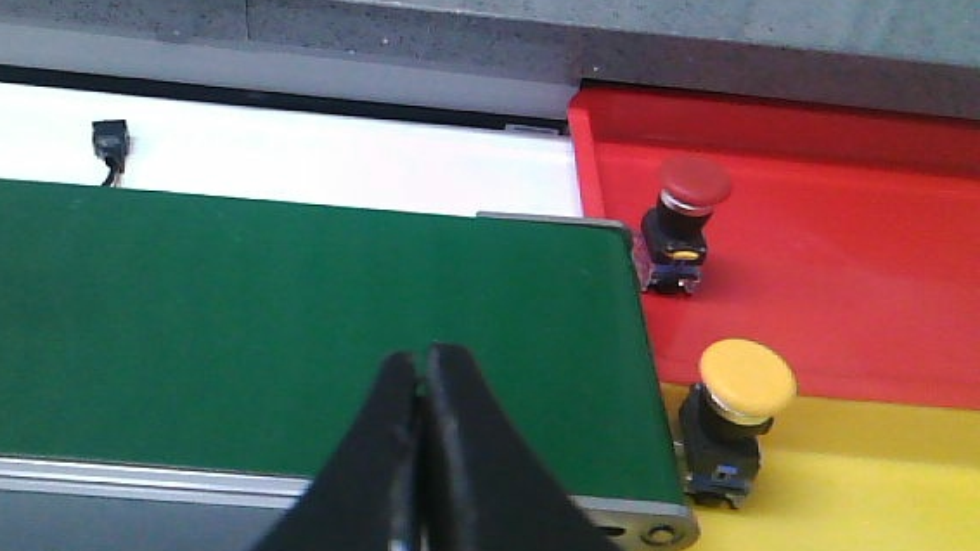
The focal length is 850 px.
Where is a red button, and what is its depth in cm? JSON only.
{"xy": [696, 181], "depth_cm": 44.8}
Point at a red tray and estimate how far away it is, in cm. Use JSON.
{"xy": [844, 262], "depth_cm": 51.9}
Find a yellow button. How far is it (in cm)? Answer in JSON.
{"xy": [747, 376], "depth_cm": 35.0}
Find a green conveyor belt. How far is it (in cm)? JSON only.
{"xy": [111, 324], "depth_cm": 35.5}
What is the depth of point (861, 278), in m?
0.509
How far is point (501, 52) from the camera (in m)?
0.551
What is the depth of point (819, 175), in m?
0.585
